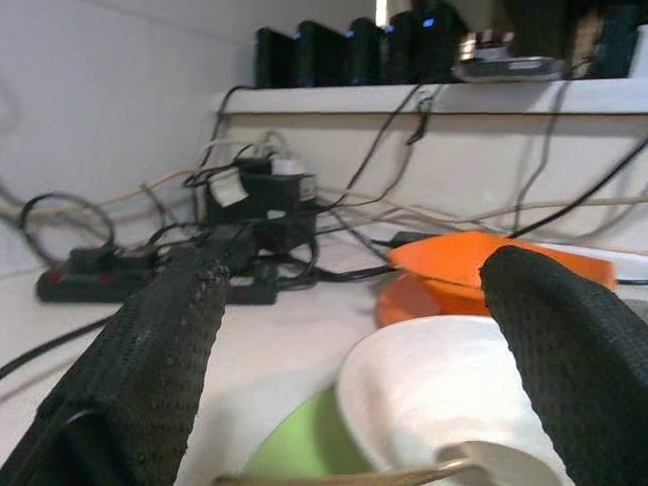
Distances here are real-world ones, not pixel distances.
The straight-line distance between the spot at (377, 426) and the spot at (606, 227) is 0.46 meters.
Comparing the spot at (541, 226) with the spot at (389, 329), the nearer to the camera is the spot at (389, 329).
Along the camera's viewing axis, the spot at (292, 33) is 0.88 meters out.
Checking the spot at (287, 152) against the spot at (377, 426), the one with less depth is the spot at (377, 426).
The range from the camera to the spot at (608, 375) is 0.06 meters.
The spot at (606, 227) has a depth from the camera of 0.52 meters.
